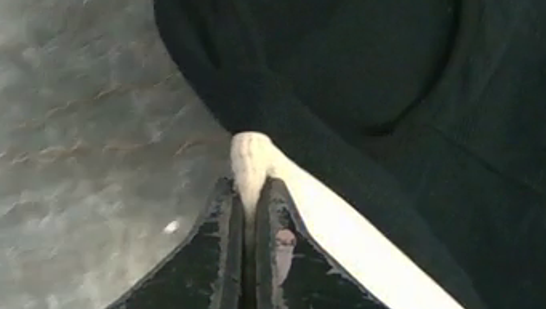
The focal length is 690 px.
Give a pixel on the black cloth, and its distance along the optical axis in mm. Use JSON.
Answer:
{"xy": [404, 42], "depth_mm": 267}

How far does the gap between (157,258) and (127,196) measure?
0.025 metres

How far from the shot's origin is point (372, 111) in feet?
0.869

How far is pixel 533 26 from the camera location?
0.967 feet

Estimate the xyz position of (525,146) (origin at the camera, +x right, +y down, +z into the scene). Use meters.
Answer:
(0.109, -0.004, 0.300)

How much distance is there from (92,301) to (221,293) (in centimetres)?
15.7

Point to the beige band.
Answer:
[364,245]

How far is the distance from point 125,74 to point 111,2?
24mm

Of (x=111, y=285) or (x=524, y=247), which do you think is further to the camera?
(x=524, y=247)

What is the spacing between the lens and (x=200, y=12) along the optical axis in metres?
0.219

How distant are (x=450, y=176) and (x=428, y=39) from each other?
5.7 centimetres

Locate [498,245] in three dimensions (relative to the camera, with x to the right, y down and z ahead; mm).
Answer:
(95, 38, 298)

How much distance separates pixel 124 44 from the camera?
0.227 m

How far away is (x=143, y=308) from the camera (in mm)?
83

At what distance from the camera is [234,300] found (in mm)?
85

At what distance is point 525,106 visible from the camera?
29.8cm

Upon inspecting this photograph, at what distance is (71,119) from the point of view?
22.2 cm
